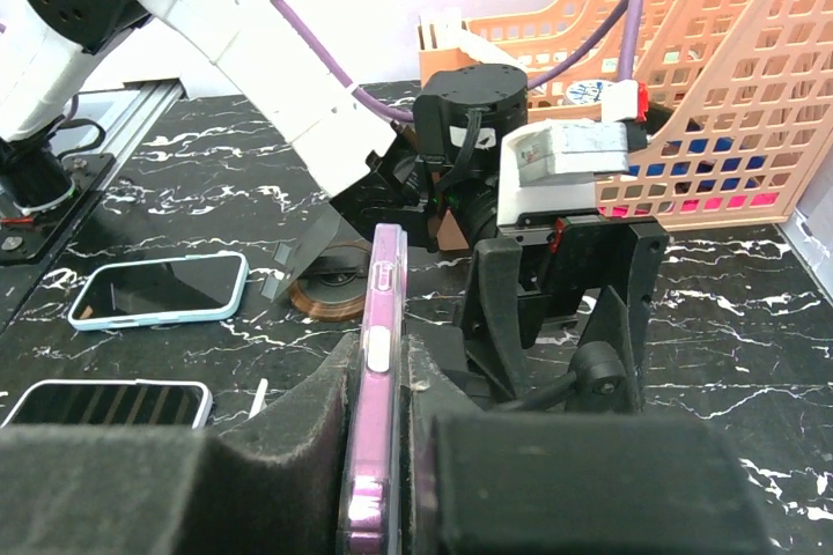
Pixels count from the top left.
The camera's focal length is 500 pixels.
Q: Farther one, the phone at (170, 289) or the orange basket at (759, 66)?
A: the phone
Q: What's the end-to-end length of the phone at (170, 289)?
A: about 15.9 centimeters
